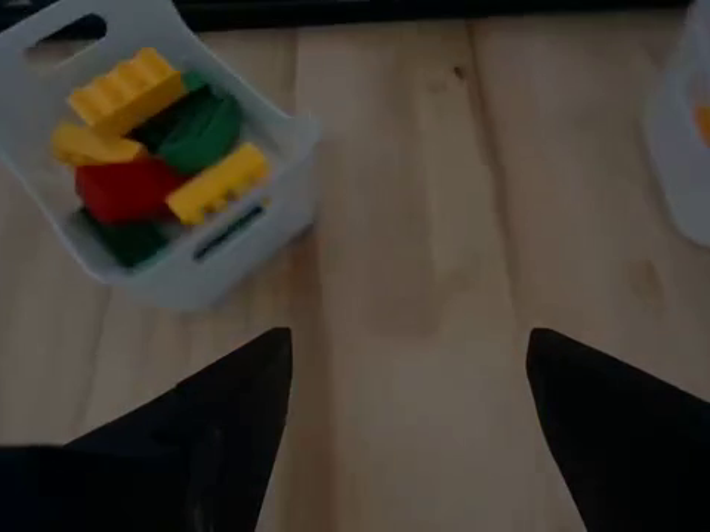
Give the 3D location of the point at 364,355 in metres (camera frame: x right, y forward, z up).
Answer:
(0.006, 0.275, -0.051)

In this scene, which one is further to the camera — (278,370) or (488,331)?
(488,331)

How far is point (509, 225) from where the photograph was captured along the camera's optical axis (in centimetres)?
30.1

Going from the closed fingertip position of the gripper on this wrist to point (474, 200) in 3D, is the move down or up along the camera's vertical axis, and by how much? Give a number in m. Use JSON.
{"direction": "up", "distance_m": 0.063}

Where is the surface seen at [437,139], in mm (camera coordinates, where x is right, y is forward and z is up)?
(57, 331, 88)

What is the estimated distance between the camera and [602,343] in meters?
0.268

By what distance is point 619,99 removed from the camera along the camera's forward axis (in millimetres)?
335

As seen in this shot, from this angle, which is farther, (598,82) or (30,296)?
(598,82)

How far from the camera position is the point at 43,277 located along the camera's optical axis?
12.21 inches

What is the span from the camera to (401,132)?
0.336 meters

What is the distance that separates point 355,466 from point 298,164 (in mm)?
163

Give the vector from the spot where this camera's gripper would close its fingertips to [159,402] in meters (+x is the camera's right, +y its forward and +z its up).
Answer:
(-0.043, -0.037, 0.000)

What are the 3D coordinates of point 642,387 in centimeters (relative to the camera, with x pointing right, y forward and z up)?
(4.5, 7.2, -1.9)

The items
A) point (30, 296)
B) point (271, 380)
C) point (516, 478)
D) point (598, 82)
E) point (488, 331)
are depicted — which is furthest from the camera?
point (598, 82)

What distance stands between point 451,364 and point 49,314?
24.6 centimetres

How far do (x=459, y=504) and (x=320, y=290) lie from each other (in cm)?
14.1

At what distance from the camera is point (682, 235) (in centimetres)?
29.0

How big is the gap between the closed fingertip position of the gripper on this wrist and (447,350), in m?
0.171

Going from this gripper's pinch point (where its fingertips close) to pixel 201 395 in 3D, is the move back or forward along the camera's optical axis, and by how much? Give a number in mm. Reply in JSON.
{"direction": "back", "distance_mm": 35}

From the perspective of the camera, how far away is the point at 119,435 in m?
0.062

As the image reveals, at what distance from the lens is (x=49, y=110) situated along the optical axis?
0.979ft

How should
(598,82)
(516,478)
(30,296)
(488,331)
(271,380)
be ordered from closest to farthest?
(271,380)
(516,478)
(488,331)
(30,296)
(598,82)

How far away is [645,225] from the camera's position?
295 mm

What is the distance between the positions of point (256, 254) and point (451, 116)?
16.9 centimetres

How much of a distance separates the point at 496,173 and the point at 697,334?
15.3cm

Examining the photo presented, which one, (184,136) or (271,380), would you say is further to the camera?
(184,136)

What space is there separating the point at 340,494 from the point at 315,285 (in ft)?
0.386
